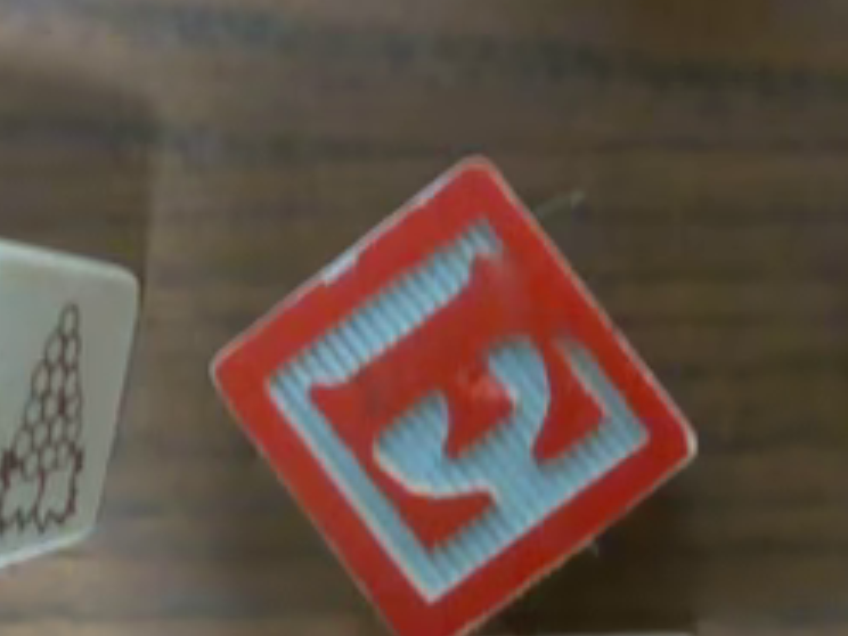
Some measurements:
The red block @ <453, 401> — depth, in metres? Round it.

0.09

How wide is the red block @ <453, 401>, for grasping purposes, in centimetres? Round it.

3

